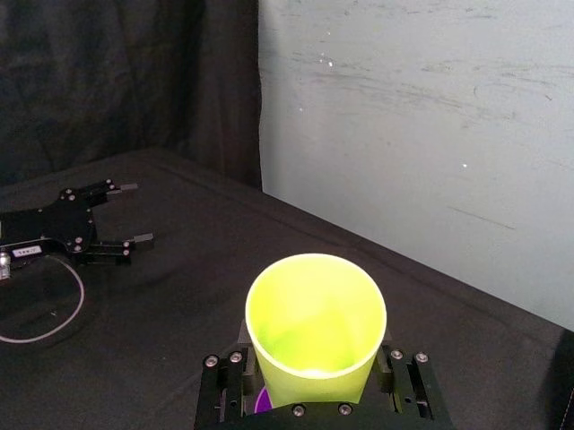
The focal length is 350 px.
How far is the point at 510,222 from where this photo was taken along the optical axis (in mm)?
609

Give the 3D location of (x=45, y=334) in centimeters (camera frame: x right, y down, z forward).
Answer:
(-23.4, 10.9, 33.3)

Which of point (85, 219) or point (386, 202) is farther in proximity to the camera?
point (386, 202)

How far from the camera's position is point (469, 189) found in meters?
0.638

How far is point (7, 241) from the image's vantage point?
316mm

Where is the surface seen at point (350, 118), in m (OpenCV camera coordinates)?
(0.129, -0.221, 0.763)

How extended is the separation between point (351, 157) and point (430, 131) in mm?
195

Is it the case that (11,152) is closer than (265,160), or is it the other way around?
(11,152)

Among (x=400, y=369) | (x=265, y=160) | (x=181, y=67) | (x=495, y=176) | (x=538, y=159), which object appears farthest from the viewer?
(x=265, y=160)

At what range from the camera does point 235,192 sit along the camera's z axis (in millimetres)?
638

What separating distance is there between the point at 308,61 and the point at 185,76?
280 mm

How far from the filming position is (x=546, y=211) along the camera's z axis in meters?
0.564

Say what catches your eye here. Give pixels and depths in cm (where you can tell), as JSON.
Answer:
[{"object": "yellow-green cup", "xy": [314, 327], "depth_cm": 18.4}, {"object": "purple cup", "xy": [262, 399]}]

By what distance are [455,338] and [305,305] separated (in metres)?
0.255

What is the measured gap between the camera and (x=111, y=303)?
404 mm

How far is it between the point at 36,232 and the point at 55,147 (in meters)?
0.460

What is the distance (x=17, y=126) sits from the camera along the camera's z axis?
641mm

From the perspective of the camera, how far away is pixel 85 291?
1.376ft
